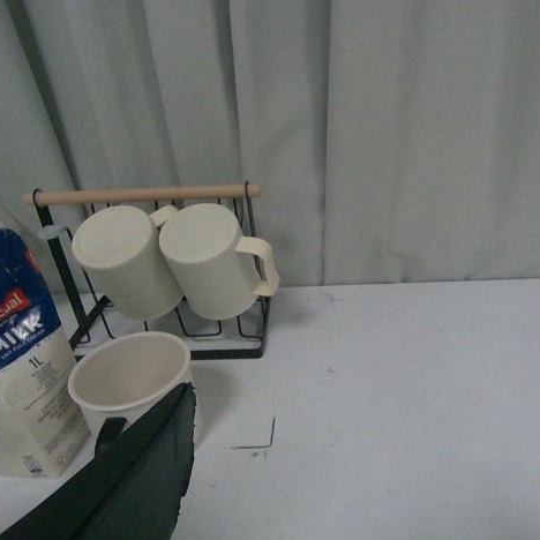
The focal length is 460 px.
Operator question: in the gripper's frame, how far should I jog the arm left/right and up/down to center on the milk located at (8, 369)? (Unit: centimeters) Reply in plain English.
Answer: To center the milk located at (8, 369) on the tool axis, the gripper moves 23.9 cm left and 15.1 cm down.
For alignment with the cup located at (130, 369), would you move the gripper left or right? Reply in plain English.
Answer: The cup located at (130, 369) lies to the gripper's left.
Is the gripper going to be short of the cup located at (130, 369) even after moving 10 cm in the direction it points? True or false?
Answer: true
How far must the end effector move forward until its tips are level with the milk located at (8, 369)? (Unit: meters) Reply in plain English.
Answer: To be level with the milk located at (8, 369), the gripper must still advance 0.178 m.
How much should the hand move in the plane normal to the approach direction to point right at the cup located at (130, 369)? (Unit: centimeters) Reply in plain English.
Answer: The sideways and vertical offset from the gripper's axis to the cup located at (130, 369) is 18.8 cm left and 21.0 cm down.
